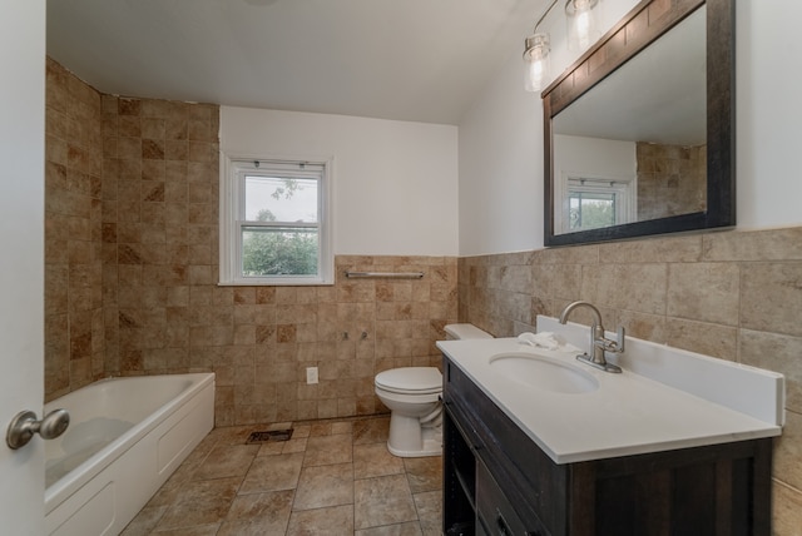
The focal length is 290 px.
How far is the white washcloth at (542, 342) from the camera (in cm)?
122.6
